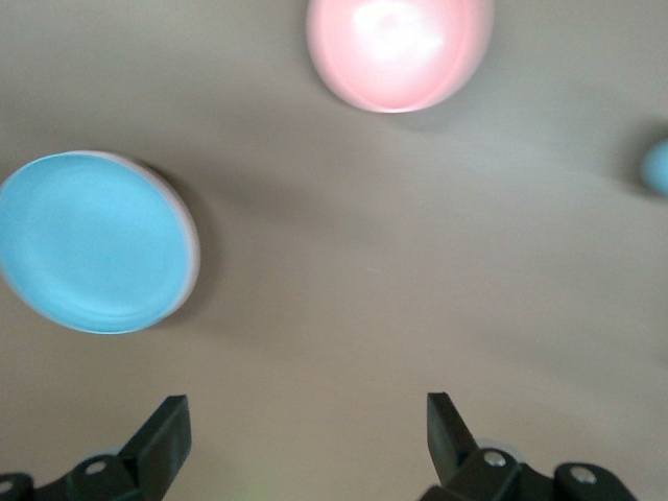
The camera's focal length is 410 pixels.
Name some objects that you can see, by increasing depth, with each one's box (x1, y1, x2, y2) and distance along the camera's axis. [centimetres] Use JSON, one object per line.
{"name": "pink bowl", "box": [308, 0, 493, 113], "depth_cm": 38.1}
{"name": "blue plate", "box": [0, 151, 199, 334], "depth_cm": 45.9}

